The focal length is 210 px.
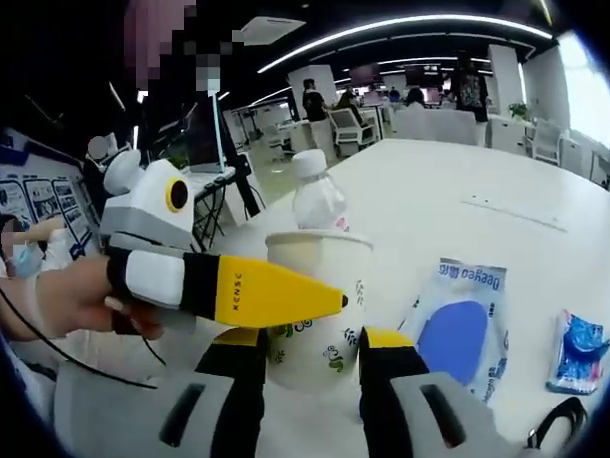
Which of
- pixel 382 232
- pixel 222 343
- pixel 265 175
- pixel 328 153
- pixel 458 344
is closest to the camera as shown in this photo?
pixel 222 343

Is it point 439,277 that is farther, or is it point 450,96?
point 450,96

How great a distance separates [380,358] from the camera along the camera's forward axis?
0.232ft

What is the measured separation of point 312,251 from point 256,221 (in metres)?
0.432

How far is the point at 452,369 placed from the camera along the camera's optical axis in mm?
124

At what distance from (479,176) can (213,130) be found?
66.8cm

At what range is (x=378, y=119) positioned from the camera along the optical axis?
10.254 feet

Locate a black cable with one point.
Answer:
(551, 430)

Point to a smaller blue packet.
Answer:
(576,347)

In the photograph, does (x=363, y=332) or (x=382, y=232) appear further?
(x=382, y=232)

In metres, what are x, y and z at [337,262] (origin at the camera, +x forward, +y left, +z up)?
(0.091, -0.014, -0.015)

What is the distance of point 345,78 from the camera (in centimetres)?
397.7

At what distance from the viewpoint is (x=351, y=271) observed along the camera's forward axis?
9.3cm

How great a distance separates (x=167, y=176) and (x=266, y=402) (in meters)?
0.223

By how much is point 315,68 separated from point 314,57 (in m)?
0.340

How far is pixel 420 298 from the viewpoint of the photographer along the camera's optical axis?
0.205 meters

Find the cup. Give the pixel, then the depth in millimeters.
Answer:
(317, 350), 85 millimeters

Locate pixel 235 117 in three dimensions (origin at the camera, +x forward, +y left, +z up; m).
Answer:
(4.631, 1.782, 2.848)

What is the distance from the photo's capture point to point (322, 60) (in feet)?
12.657

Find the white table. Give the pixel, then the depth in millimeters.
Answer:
(461, 182), 421 millimeters

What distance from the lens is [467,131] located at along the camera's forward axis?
0.719 meters
